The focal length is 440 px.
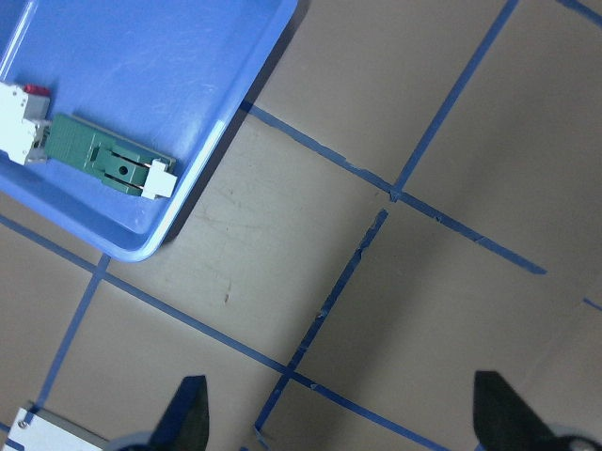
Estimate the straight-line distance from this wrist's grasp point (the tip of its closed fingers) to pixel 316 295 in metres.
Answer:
0.32

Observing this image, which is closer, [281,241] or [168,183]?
[168,183]

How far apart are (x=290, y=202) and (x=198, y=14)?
0.682 feet

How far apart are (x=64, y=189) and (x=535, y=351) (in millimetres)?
546

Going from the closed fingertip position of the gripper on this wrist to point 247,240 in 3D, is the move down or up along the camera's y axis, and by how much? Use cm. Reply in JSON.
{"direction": "up", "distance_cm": 4.4}

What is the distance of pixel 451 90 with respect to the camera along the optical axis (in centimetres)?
43.8

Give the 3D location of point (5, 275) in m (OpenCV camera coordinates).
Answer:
(-0.339, 0.055, 0.493)

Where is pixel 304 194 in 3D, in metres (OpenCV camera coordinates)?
(0.001, -0.035, 0.463)

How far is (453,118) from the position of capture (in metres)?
0.44

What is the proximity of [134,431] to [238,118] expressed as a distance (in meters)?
0.39

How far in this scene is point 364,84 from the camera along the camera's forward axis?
44.0 centimetres

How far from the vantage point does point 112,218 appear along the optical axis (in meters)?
0.47

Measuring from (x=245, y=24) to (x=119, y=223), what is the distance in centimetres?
24.6

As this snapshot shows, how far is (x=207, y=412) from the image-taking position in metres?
0.15

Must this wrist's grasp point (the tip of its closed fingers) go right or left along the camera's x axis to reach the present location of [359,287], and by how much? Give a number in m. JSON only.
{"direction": "right", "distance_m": 0.049}

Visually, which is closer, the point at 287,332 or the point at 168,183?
the point at 168,183

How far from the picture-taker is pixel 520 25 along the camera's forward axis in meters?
0.42

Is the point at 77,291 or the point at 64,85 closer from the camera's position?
the point at 64,85

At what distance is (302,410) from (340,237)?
211mm

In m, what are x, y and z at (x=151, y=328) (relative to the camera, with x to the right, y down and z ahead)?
(-0.173, 0.116, 0.498)

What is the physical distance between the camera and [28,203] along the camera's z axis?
0.45m

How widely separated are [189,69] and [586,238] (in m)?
0.45

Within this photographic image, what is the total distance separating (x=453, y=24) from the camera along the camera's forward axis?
1.397 ft

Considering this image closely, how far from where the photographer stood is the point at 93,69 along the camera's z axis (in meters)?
0.45

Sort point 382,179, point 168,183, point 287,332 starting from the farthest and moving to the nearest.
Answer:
point 287,332, point 382,179, point 168,183

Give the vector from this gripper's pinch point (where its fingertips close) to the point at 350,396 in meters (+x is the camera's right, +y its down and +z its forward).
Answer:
(0.042, 0.139, 0.343)

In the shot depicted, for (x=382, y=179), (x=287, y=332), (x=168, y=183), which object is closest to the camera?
(x=168, y=183)
